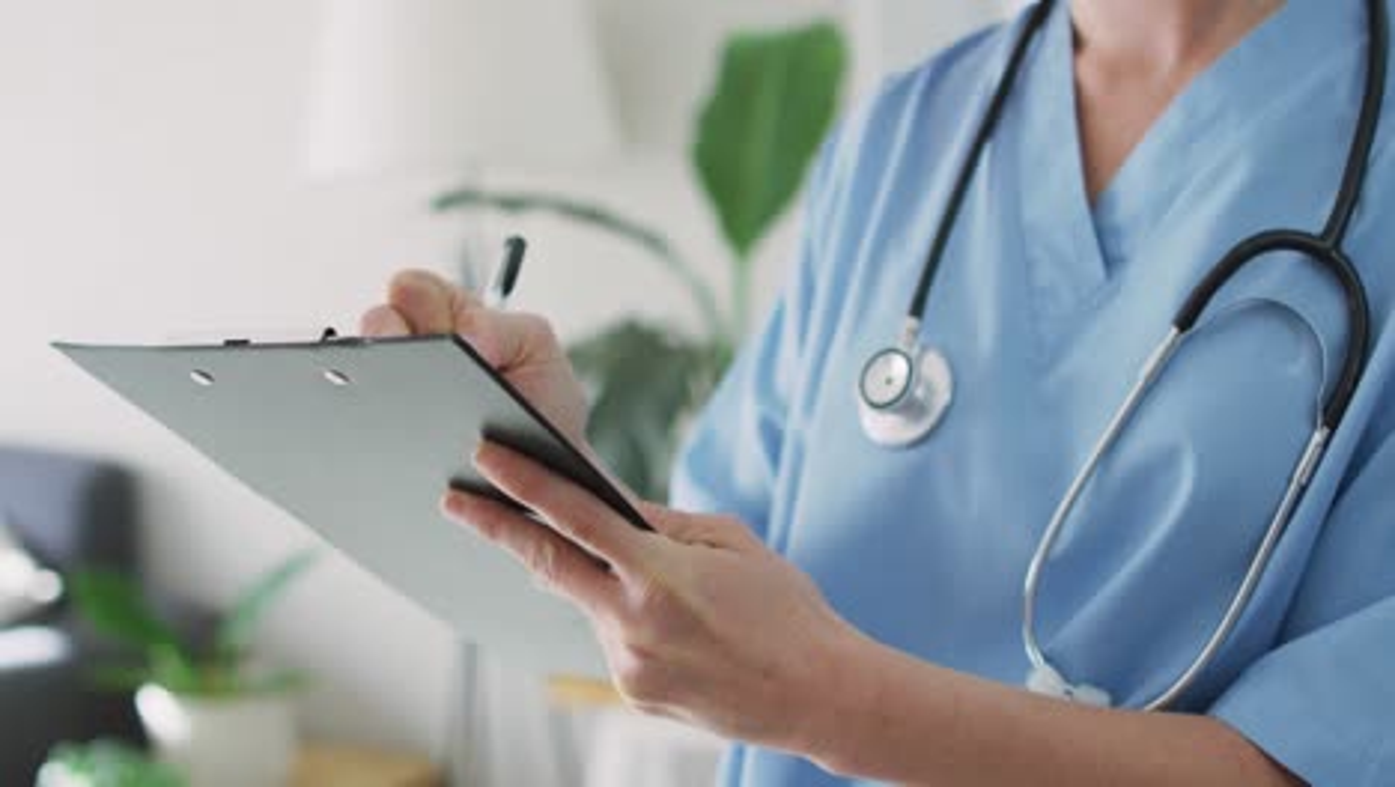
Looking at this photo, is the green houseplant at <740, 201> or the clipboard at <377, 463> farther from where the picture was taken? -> the green houseplant
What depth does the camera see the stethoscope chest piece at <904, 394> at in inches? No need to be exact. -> 42 in
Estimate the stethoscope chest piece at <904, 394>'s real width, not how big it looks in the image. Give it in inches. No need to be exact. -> 2 in
